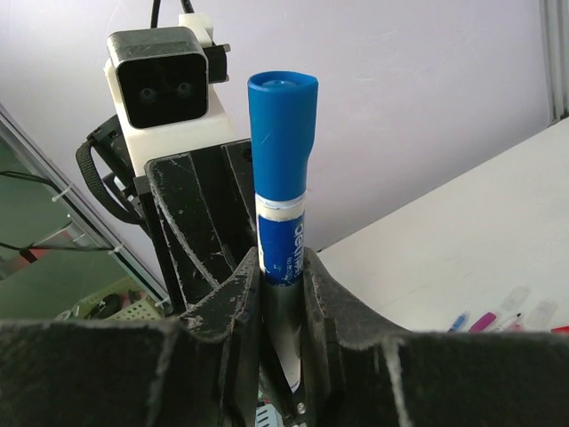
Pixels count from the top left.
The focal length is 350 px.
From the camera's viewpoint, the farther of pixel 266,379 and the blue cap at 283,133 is pixel 266,379.
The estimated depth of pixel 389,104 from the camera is 733 mm.
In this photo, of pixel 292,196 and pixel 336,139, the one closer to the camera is pixel 292,196.
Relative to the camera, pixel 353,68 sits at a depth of 686 mm.
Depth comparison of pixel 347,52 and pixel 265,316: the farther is pixel 347,52.
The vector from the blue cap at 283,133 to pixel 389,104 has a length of 715 mm.
